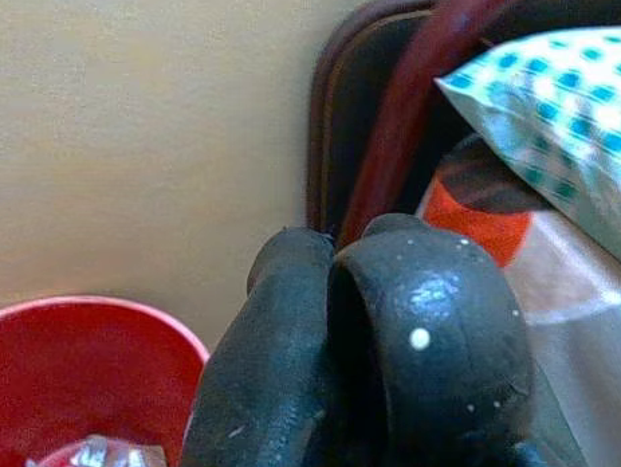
Depth to the red bin @ (30, 397), please. Reply in plain English. It's about 625mm away.
Need to know if the spot at pixel (12, 150) is further from the camera than the spot at pixel (197, 203). (yes/no) no
From this vantage point, how far off is the spot at pixel (19, 415)? Reply in plain English. Roughly 624mm from the viewpoint.
Tell me the distance from the viewpoint to the spot at pixel (531, 86). Reply in plain English. Looks like 405mm.
As seen in the photo, which lies farther from the camera: the spot at pixel (306, 125) or the spot at pixel (578, 149)? Reply in plain English. The spot at pixel (306, 125) is more distant.
How far into the scene is the spot at pixel (264, 110), counting from the camera? Reply in plain English. Roughly 546mm.
